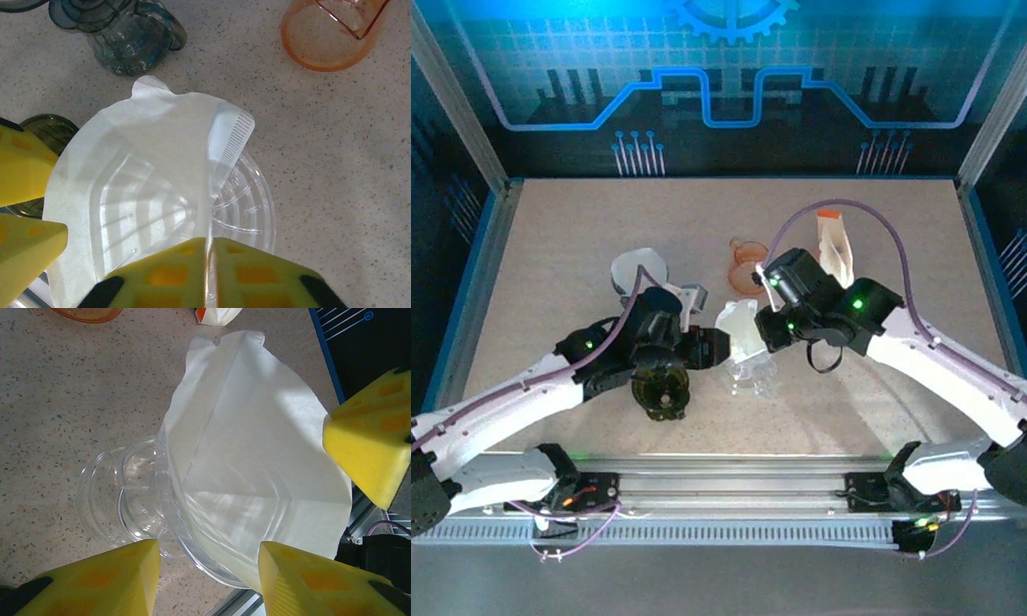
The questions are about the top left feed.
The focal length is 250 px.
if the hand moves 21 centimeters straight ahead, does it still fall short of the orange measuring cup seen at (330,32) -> yes
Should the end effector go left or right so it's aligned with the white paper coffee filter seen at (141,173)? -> left
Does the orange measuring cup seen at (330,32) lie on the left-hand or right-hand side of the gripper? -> right
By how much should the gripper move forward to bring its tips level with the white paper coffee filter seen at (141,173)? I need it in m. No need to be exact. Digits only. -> 0.06
